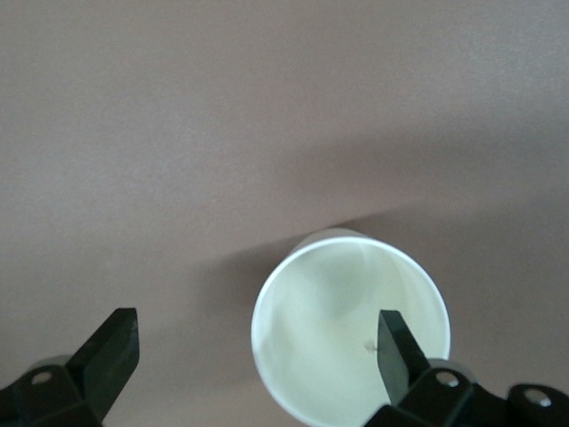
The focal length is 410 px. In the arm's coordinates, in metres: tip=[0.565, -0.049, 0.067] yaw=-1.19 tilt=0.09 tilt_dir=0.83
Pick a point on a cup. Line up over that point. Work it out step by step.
Cup: pixel (320, 301)
Going straight down, the gripper lands at: (257, 333)
Error right in the image ≈ 0.028 m
Error up in the image ≈ -0.007 m, after correcting for the viewing angle (in raw pixels, the point is above the landing spot)
Image right, in the arm's axes = (cos(yaw), sin(yaw)) = (cos(-1.19), sin(-1.19)) = (0.372, -0.928)
Image up, in the arm's axes = (-sin(yaw), cos(yaw)) = (0.928, 0.372)
Move = error right × image right + error up × image up = 0.028 × (0.372, -0.928) + (-0.007) × (0.928, 0.372) = (0.004, -0.029) m
Target = tip + move = (0.565, -0.049) + (0.004, -0.029) = (0.569, -0.078) m
Length of the move = √(0.004² + (-0.029)²) = 0.029 m
Lined up before moving (within 0.02 m)? 0.029 ≥ 0.02, so no
